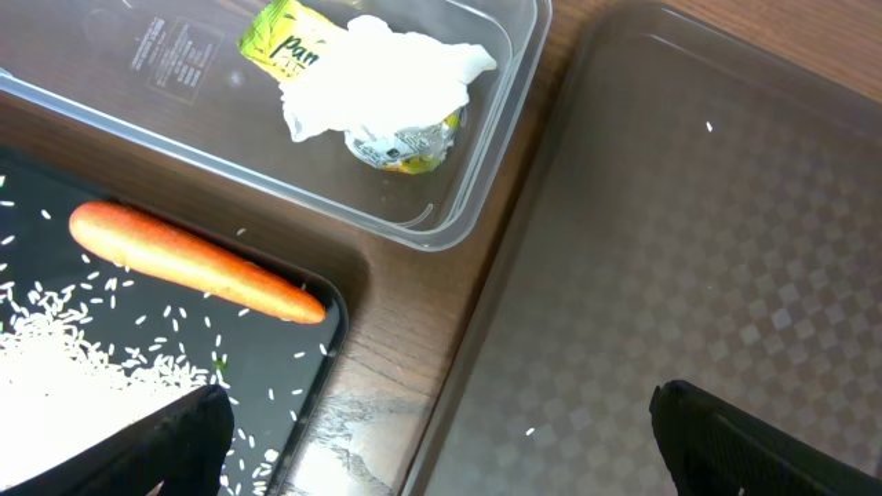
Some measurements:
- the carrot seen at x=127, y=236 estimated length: 13.7 cm.
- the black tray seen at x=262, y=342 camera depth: 25.6 cm.
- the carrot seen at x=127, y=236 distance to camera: 22.9 cm.
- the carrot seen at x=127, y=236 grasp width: 2.6 cm.
